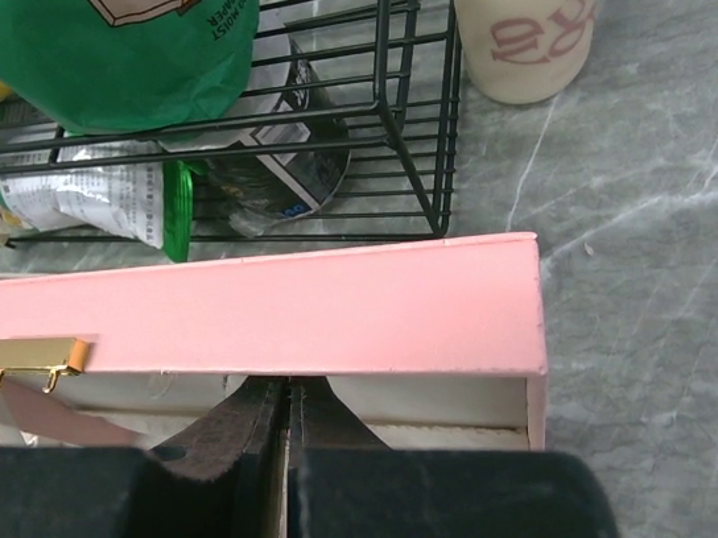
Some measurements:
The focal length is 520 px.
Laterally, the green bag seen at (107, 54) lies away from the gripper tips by 8 centimetres left.
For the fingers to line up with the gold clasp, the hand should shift 5 centimetres left.
